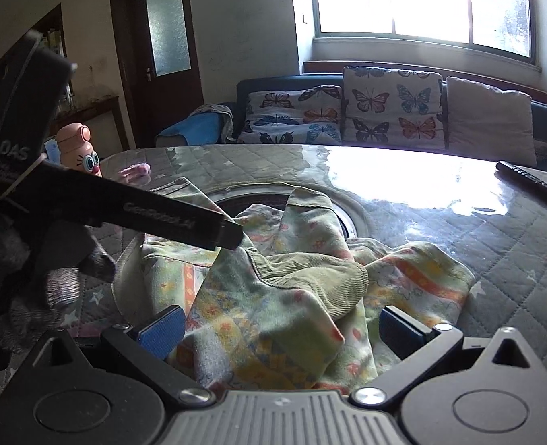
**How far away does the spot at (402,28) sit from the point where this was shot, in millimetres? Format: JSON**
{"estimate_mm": 2006}

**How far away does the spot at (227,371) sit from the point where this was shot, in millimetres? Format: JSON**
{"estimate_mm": 132}

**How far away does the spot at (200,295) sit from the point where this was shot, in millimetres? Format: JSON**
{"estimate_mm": 208}

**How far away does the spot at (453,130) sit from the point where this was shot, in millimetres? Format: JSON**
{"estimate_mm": 1460}

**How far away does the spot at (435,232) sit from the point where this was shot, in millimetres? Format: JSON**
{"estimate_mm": 321}

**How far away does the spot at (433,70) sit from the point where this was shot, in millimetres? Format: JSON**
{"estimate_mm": 1823}

